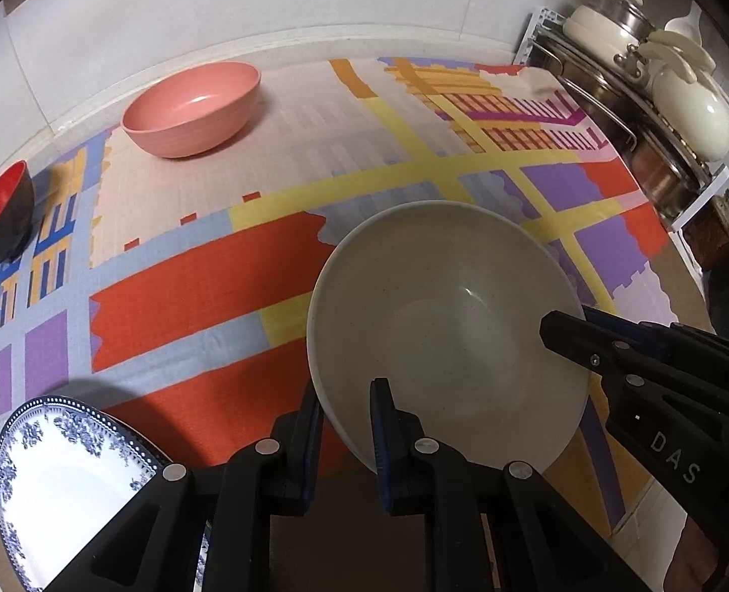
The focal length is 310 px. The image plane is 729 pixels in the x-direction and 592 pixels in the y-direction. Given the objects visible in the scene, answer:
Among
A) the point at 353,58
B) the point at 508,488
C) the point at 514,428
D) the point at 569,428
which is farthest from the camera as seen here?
the point at 353,58

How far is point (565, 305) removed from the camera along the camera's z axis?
0.432 feet

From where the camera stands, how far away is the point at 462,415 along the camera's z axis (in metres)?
0.147

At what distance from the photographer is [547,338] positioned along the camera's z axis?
128mm

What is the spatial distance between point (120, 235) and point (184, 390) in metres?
0.139

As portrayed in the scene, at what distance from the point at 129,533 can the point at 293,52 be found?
0.425 meters

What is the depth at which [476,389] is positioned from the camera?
0.503ft

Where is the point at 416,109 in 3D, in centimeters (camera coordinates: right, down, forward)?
(5.8, -20.0, 28.6)

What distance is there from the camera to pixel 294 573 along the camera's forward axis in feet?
0.356

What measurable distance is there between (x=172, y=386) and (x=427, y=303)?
15.1 cm

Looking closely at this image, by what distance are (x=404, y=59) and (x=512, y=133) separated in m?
0.186

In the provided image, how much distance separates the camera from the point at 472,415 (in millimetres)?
147

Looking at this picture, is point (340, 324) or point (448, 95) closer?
point (340, 324)

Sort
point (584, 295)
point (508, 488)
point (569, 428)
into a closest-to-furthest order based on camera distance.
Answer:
1. point (508, 488)
2. point (569, 428)
3. point (584, 295)

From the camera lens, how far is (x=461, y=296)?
16.7 cm

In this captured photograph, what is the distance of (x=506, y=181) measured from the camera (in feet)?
0.824

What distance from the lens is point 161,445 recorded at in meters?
0.128

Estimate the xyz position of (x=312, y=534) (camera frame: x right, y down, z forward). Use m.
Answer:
(-0.025, 0.121, 0.121)

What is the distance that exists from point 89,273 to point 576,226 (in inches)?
16.67

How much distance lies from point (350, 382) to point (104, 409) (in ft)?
0.510

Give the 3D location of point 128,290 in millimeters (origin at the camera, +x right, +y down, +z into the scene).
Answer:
(-158, -6, 164)

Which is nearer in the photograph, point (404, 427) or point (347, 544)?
point (404, 427)

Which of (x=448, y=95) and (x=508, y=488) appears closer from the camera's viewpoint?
(x=508, y=488)
